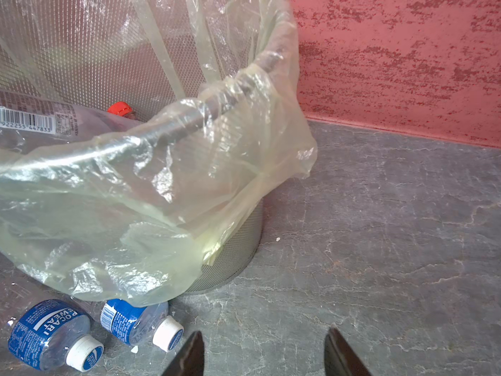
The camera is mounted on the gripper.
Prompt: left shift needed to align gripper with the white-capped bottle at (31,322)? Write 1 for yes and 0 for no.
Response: 1

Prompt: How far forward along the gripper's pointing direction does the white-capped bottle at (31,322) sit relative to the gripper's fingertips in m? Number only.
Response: 0.129

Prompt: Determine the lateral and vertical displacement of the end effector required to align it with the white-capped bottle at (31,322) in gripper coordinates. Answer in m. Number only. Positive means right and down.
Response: (-0.259, 0.145)

